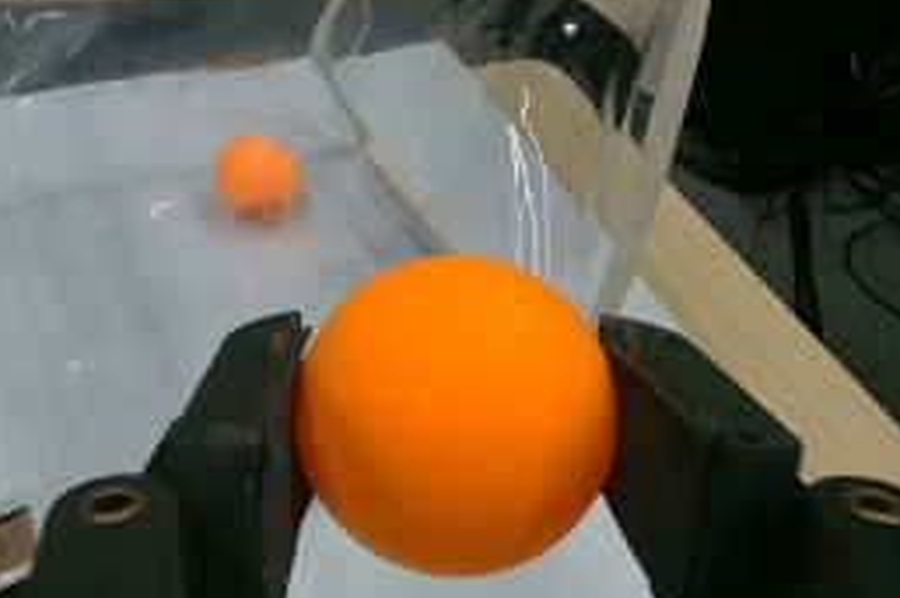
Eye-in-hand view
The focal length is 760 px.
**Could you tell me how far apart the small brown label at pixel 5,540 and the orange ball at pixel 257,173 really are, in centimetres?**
Approximately 20.5 centimetres.

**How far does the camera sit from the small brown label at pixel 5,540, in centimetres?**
22.1 centimetres.

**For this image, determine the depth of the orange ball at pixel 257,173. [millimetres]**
Maybe 365 millimetres.

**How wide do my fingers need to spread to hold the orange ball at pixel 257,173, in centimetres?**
Somewhere near 4.1 centimetres.

